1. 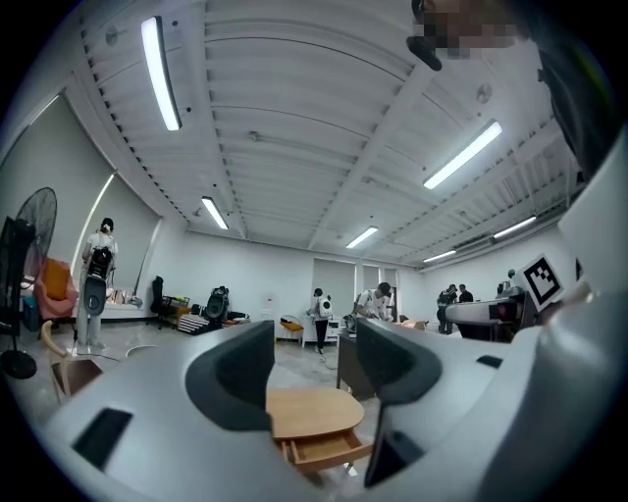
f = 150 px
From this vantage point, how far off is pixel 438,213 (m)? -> I'd say 2.21 metres.
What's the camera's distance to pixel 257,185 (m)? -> The depth is 2.24 metres.
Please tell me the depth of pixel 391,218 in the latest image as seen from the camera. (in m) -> Pixel 391,218 in the latest image sits about 2.84 metres away.
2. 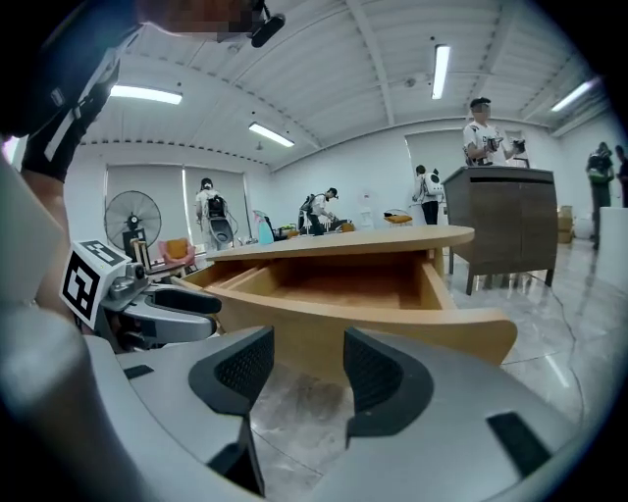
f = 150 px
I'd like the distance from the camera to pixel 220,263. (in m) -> About 0.58 metres from the camera.
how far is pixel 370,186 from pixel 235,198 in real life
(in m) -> It's about 3.47 metres.
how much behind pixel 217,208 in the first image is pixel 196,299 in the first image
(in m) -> 0.86 metres.
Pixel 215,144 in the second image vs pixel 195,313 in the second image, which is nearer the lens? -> Pixel 195,313 in the second image, it seems.
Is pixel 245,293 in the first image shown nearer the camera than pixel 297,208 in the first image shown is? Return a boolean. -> false
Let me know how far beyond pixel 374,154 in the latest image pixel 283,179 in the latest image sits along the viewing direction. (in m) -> 1.34 metres behind.
